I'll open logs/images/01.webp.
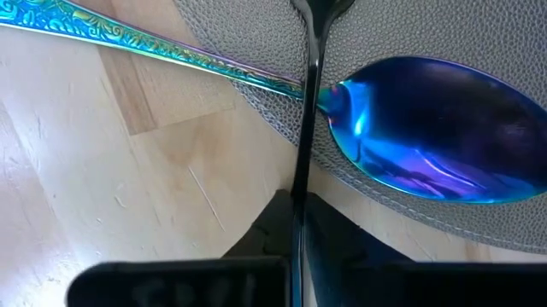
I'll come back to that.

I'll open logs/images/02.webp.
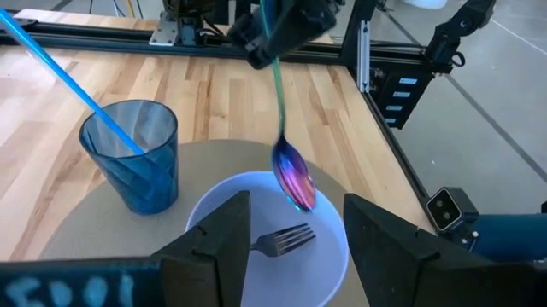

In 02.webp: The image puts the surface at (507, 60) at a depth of 2829 mm.
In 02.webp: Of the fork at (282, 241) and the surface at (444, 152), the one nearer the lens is the fork at (282, 241).
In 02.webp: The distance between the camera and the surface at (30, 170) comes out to 353 mm.
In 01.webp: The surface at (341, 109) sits 91 mm from the camera.
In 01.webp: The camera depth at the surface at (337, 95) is 90 mm.
